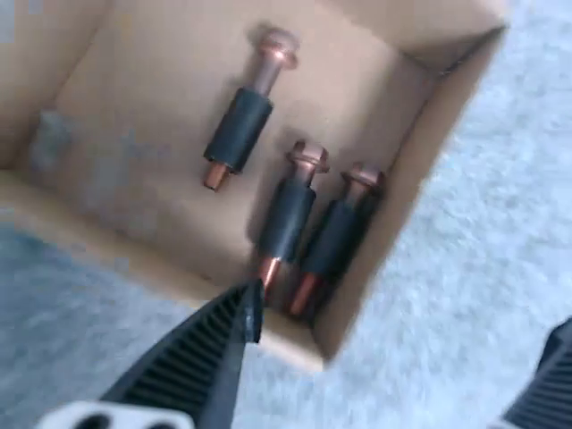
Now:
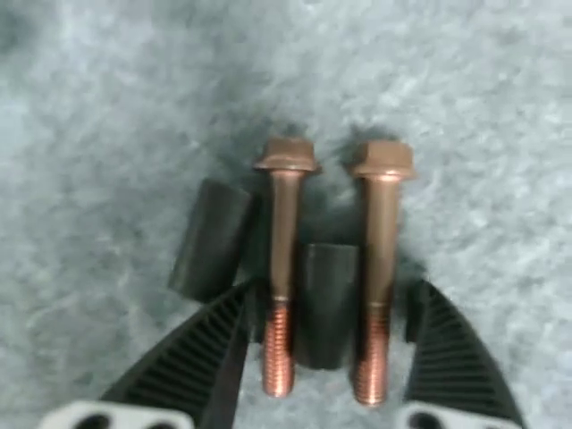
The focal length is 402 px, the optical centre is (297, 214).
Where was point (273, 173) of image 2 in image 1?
moved
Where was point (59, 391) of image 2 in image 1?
out of view
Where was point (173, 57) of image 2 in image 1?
out of view
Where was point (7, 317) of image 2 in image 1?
out of view
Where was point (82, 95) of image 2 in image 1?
out of view
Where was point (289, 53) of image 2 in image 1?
out of view
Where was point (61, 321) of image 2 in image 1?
out of view
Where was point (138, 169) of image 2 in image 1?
out of view
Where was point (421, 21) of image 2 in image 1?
out of view
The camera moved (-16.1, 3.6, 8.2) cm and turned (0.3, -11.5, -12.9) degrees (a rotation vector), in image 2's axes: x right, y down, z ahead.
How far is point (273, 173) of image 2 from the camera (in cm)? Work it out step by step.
Same point in image 1: it moved, so can't triangulate
Estimated depth ~ 11.4 cm
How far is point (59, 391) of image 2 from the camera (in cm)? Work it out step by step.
Same point in image 1: out of view, so can't triangulate
Estimated depth ~ 12.6 cm
